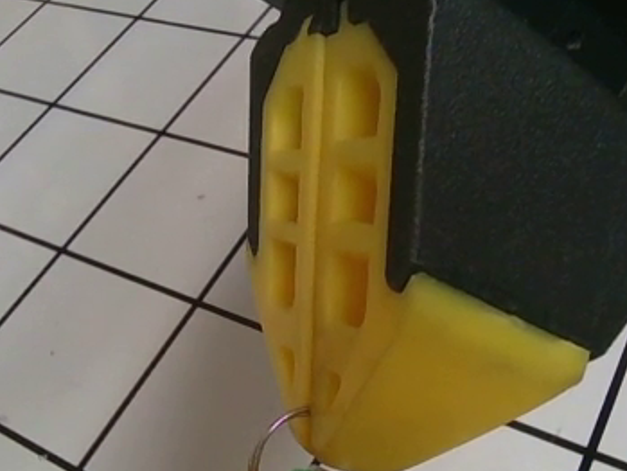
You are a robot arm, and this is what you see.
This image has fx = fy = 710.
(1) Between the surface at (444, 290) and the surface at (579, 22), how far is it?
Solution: Approx. 46 mm
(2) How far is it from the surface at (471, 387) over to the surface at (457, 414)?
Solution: Approx. 7 mm
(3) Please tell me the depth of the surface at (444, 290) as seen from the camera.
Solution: Approx. 82 mm
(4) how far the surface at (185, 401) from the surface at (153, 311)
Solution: Approx. 59 mm
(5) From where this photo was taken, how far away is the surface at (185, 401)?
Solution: Approx. 327 mm
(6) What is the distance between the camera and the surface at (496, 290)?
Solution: Approx. 85 mm
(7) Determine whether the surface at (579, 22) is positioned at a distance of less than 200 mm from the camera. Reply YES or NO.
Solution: YES
